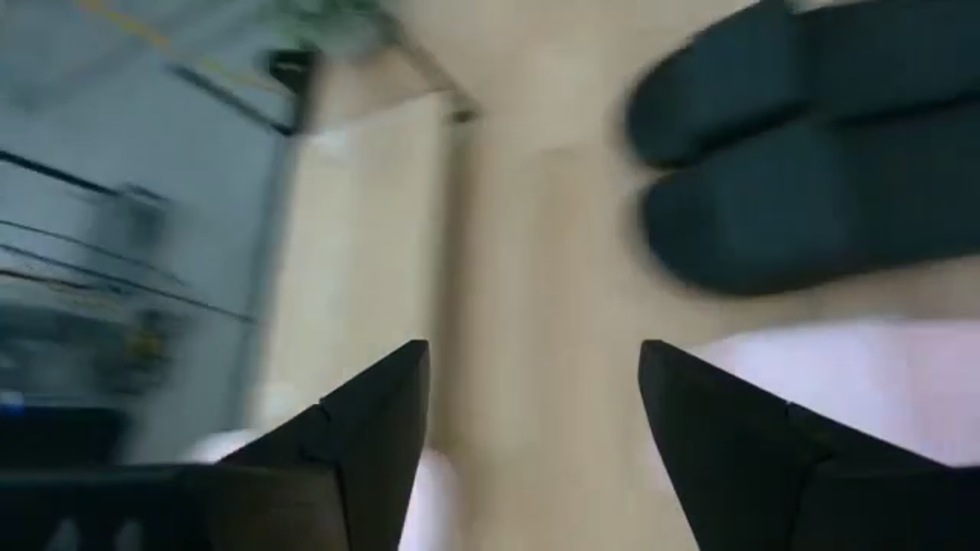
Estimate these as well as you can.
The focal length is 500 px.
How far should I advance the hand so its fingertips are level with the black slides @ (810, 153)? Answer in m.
About 0.193 metres, forward only.
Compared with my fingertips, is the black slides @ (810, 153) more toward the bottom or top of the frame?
The black slides @ (810, 153) is nearer the top of the frame than the fingertips.
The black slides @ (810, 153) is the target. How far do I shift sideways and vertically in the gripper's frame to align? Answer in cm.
Move the gripper 17.0 centimetres right and 2.7 centimetres up.
